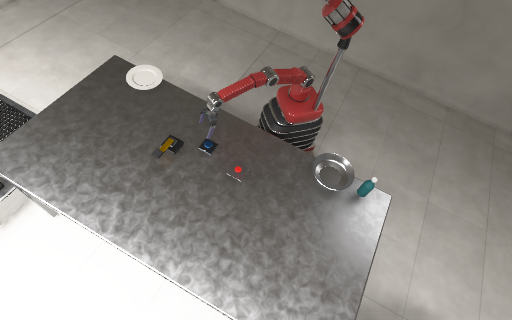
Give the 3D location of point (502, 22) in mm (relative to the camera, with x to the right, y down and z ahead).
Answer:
(2399, -1338, 2951)

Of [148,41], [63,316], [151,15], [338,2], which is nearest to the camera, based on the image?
[338,2]

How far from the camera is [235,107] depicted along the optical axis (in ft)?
11.022

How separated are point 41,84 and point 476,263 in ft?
15.146

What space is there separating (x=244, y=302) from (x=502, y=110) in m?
3.803

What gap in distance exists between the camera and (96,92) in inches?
83.94

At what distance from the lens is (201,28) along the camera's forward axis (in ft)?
13.078

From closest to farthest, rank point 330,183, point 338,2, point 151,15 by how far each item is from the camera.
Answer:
point 338,2, point 330,183, point 151,15

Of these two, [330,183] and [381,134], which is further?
[381,134]

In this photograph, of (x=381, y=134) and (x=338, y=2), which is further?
(x=381, y=134)

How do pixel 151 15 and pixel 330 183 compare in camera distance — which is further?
pixel 151 15

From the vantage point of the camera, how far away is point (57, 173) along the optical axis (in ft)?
5.853

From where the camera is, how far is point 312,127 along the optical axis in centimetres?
258.9

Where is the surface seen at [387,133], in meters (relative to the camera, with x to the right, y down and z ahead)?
(1.503, -0.303, 3.465)

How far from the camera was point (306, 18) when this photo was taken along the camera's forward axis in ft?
12.703

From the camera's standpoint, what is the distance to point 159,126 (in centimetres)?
205.5

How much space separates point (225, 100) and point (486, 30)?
2.941m

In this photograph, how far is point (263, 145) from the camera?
208.9 cm

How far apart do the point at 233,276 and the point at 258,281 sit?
137 millimetres

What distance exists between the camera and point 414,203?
3.025 m

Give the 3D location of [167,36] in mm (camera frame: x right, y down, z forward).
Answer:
(-1114, -1554, 3815)

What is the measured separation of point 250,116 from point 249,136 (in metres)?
1.248

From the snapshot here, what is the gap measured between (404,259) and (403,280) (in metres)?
0.187
